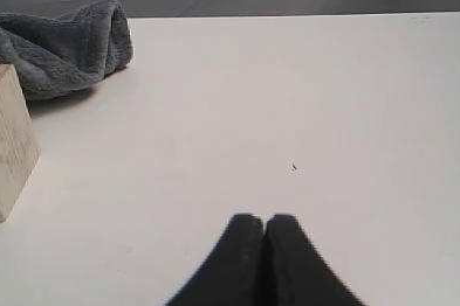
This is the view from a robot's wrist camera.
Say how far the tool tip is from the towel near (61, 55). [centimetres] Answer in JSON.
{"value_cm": 37.7}
